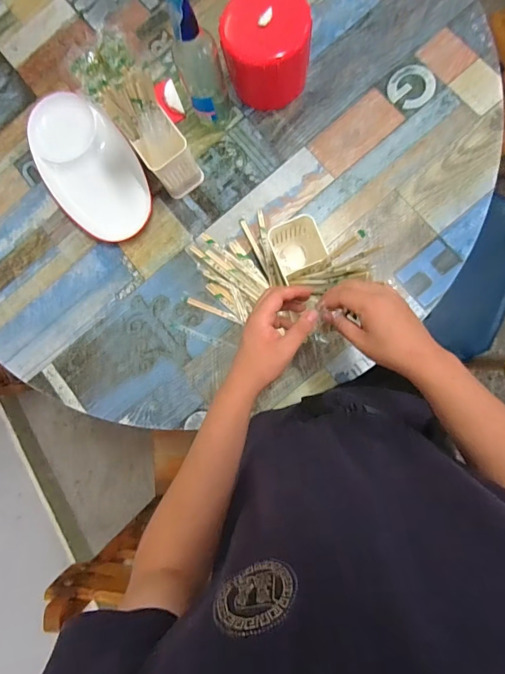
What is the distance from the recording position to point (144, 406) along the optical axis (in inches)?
28.35

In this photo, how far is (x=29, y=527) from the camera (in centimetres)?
125.9

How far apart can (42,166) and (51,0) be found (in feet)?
1.213

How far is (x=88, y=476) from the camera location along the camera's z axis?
56.69 inches

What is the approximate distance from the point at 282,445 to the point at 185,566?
17.0 centimetres

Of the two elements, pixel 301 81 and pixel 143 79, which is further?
pixel 301 81

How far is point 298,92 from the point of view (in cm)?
70.3

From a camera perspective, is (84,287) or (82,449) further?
(82,449)

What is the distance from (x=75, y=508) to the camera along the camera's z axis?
140.3cm

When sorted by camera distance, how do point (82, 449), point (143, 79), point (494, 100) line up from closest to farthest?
point (143, 79) → point (494, 100) → point (82, 449)

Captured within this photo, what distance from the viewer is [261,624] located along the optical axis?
0.737ft

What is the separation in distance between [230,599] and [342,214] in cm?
61.5

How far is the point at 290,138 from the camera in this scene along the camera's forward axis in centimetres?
70.4

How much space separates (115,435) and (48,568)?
0.436 metres

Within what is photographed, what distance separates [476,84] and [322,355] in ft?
1.795

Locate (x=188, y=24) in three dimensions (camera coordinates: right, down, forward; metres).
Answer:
(-0.086, -0.419, 0.495)

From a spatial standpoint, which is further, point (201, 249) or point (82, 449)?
point (82, 449)

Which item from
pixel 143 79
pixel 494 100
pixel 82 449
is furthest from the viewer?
pixel 82 449

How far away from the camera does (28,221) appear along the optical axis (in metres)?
0.748

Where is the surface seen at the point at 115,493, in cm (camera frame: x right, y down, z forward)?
(-50.2, 56.6, 144.2)

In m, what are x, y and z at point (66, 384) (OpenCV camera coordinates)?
(-0.349, 0.088, 0.729)

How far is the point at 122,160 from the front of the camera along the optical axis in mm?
730

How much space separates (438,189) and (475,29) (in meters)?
0.294
